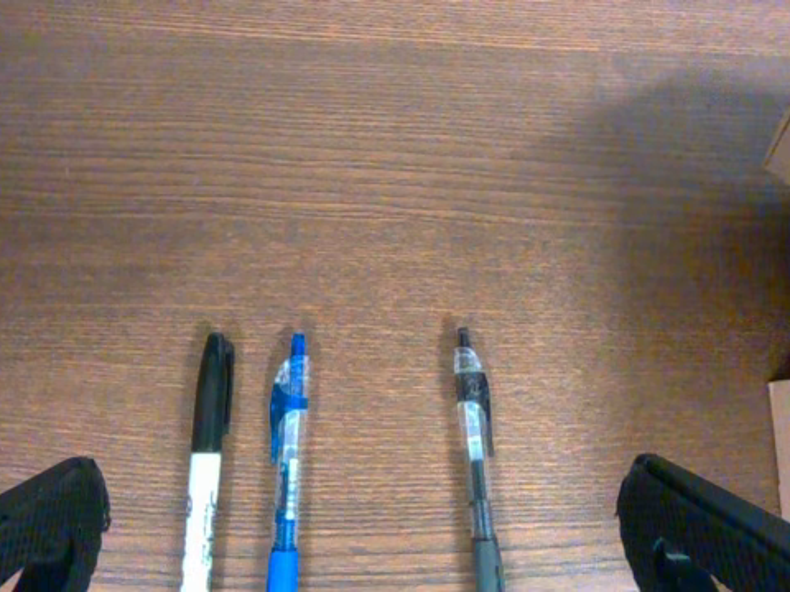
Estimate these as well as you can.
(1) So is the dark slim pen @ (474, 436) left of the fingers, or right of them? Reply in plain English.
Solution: The dark slim pen @ (474, 436) lies to the gripper's right.
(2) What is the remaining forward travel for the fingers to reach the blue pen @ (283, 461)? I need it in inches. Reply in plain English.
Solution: In the pointing direction, the distance still to close between the jaws and the blue pen @ (283, 461) is 3.9 inches.
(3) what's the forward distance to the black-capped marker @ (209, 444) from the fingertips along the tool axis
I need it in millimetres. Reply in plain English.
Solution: In the pointing direction, the distance still to close between the jaws and the black-capped marker @ (209, 444) is 99 millimetres.
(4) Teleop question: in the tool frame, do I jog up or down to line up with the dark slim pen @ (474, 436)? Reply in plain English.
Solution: To aim directly at the dark slim pen @ (474, 436), the end effector must shift, in its own frame, down.
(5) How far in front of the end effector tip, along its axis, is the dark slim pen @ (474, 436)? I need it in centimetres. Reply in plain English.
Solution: Measured along the approach axis, the fingertips are short of the dark slim pen @ (474, 436) by 10.8 centimetres.
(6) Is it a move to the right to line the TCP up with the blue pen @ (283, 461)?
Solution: no
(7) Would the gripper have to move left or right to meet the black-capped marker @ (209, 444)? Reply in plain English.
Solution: To grasp the black-capped marker @ (209, 444), the jaws have to slide left.
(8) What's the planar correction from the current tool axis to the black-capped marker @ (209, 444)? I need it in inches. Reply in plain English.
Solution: To center the black-capped marker @ (209, 444) on the tool axis, the gripper moves 2.6 inches to the left and 3.1 inches down.
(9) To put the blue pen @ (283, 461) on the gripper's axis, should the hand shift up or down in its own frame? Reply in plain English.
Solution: In the tool frame, pointing straight at the blue pen @ (283, 461) requires the gripper to move down.
